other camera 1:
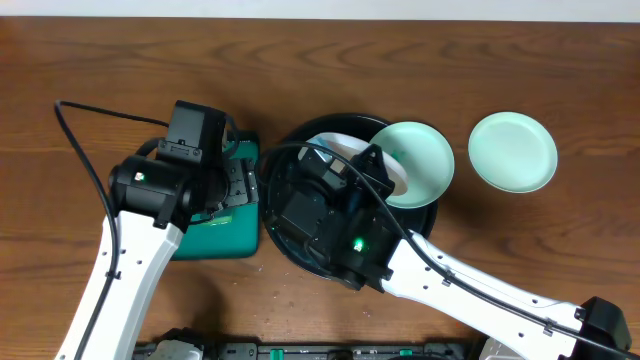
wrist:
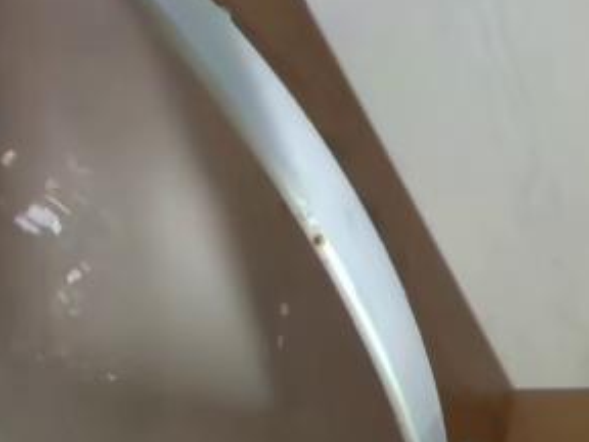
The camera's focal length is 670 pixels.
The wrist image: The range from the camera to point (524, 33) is 518 mm.
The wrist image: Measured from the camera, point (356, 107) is 651 mm away.
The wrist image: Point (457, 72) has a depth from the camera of 567 mm.
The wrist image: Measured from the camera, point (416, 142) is 636 mm away.
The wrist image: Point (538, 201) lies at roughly 633 mm from the camera.
